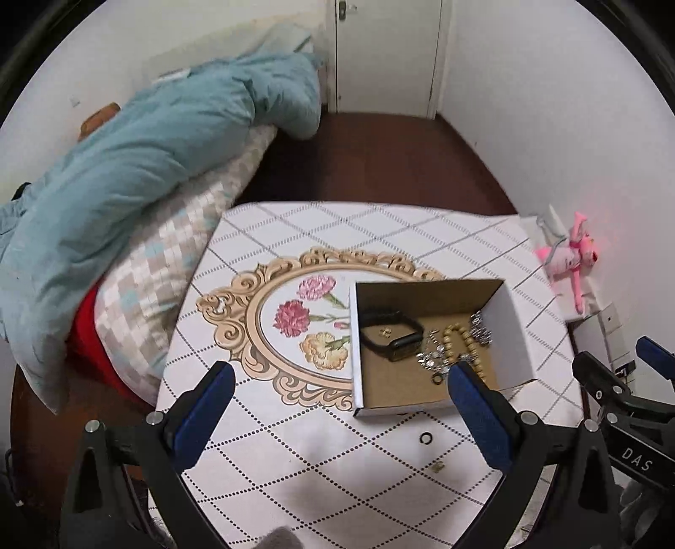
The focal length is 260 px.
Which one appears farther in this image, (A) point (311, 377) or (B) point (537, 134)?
(B) point (537, 134)

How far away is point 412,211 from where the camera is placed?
1.347 feet

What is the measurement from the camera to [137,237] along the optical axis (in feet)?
1.074

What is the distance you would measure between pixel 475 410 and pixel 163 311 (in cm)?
38.4

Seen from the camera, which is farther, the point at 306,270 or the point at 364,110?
the point at 364,110

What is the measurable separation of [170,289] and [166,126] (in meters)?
0.291

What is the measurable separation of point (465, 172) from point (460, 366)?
1572mm

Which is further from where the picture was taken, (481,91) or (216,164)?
(481,91)

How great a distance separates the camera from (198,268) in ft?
1.129

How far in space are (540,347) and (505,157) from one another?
119.7 cm

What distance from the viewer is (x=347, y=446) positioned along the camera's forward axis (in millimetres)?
222

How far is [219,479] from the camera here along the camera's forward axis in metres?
0.193

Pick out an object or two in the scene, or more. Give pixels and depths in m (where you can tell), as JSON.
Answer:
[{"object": "teal duvet", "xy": [126, 168]}, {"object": "open cardboard box", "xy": [513, 334], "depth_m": 0.230}, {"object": "table", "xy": [295, 463], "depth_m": 0.210}, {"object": "small black ring", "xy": [437, 379]}, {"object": "loose black ring", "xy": [425, 438]}, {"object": "wooden bead bracelet", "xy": [457, 338]}]

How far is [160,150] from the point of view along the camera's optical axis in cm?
30.8

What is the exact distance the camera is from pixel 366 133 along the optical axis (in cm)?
155.3

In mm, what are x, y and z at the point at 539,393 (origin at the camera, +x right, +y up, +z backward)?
(255, -136, -237)

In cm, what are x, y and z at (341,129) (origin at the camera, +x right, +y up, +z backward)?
(1.3, 111.4, -159.3)

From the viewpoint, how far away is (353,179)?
47.63 inches
